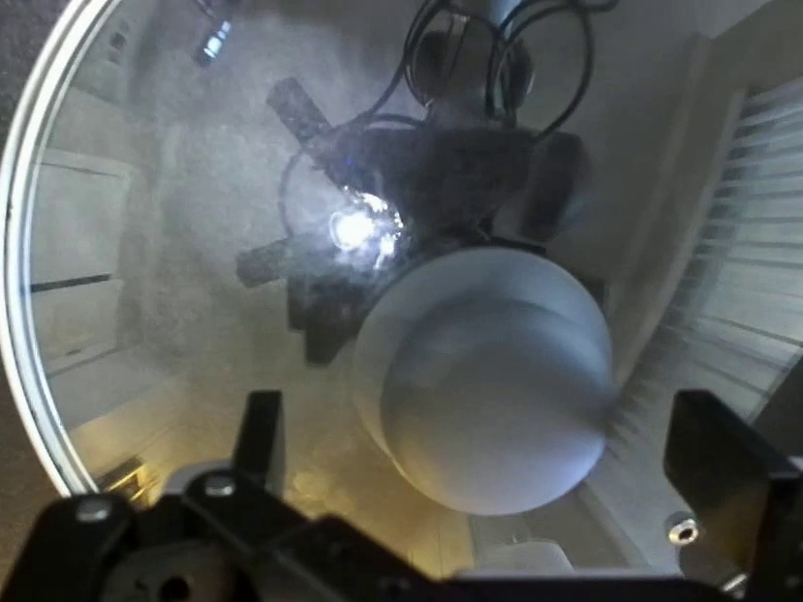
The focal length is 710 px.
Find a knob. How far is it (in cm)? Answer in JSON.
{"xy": [488, 388], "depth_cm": 14.5}
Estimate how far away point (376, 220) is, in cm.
19.8
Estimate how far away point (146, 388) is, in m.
0.218
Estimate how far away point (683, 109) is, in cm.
18.4
